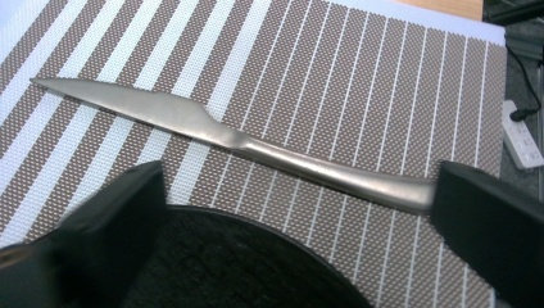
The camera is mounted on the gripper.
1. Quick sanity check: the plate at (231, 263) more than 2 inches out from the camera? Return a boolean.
True
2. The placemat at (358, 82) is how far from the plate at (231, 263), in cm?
12.0 centimetres
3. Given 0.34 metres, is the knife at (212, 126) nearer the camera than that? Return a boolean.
True
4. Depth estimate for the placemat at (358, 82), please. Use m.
0.163 metres
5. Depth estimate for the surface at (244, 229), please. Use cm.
11.4 centimetres
